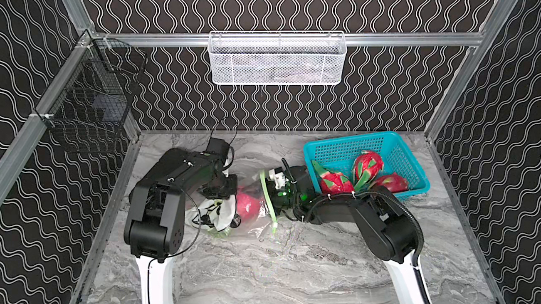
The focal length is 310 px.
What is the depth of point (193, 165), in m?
0.699
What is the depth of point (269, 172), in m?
0.998
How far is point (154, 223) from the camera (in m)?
0.566
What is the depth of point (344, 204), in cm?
67.0
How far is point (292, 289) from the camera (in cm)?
86.0
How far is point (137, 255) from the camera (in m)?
0.574
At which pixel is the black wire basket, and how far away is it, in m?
(95, 100), 0.927 m
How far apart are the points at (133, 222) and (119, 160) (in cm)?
70.3
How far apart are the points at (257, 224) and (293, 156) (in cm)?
36.4
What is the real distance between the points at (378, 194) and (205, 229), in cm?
52.2
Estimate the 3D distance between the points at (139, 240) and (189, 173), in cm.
17.1
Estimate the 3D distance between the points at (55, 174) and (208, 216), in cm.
42.0
